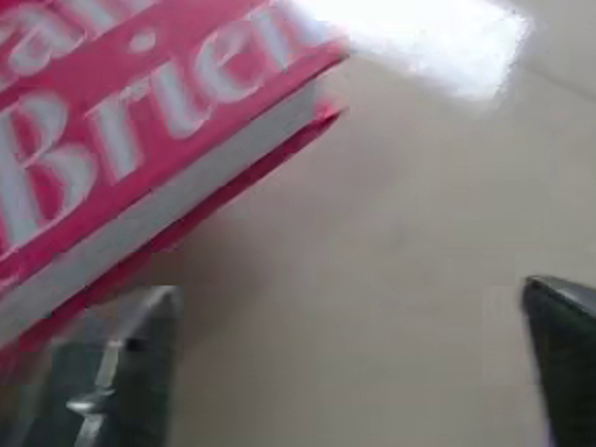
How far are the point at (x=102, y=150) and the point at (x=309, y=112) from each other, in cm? 6.0 centimeters
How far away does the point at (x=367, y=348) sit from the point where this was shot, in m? 0.219 meters
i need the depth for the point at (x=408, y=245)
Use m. 0.239 meters
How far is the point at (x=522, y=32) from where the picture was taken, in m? 0.295 meters
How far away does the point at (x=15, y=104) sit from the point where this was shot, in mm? 197 millimeters
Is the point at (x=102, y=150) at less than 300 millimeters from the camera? Yep
